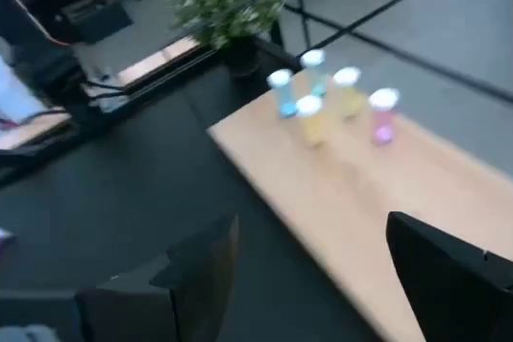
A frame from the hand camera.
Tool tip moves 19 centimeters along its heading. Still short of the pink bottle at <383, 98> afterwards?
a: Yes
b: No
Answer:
a
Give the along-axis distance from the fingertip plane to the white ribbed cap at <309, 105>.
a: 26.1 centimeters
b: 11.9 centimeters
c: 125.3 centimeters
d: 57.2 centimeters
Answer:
a
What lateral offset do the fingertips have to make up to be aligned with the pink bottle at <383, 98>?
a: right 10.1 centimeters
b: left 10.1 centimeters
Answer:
a
